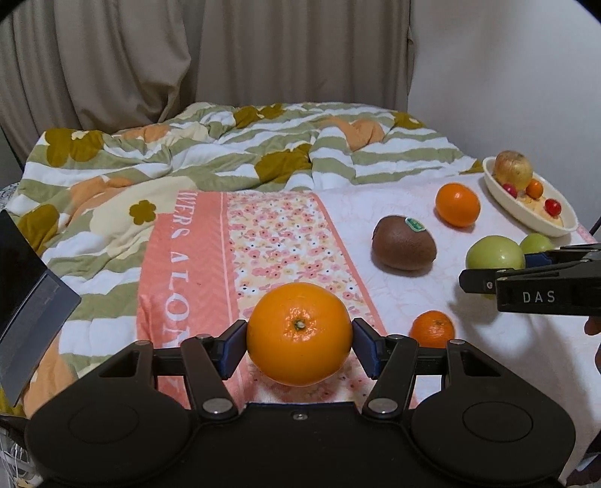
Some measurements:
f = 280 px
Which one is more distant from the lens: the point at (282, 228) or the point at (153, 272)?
Looks like the point at (282, 228).
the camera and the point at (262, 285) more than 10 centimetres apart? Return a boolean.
true
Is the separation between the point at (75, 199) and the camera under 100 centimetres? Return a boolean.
true
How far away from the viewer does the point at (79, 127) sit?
It's 87.1 centimetres away.
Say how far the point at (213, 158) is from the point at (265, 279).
About 62.4 centimetres apart.
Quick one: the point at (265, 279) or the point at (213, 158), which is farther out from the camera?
Probably the point at (213, 158).
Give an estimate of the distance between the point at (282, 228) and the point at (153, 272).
I'd say 13.5 centimetres.
